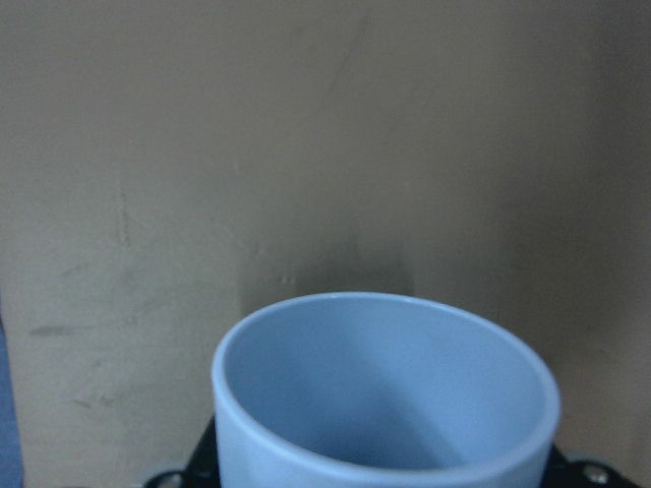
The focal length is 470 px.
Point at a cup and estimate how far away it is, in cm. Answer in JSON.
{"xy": [347, 388], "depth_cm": 14.4}
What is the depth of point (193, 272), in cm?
14.9
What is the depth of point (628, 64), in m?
0.141
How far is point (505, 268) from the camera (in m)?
0.152
